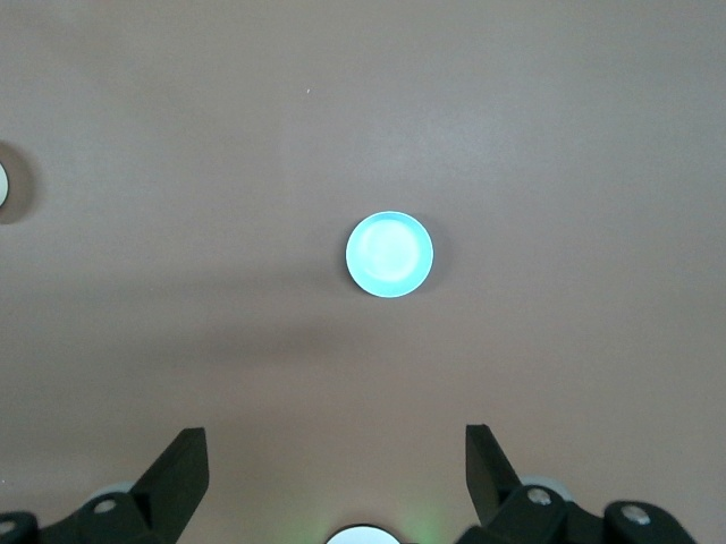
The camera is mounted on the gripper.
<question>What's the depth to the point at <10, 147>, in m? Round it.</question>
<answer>About 0.62 m</answer>
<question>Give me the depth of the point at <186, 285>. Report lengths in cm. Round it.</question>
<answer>About 66 cm</answer>
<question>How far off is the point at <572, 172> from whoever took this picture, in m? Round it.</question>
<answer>About 0.62 m</answer>
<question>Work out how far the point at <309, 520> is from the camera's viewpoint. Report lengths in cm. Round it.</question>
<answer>About 74 cm</answer>
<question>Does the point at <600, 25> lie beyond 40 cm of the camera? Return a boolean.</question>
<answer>True</answer>
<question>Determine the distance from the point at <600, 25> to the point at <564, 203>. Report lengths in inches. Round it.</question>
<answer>About 9 in</answer>
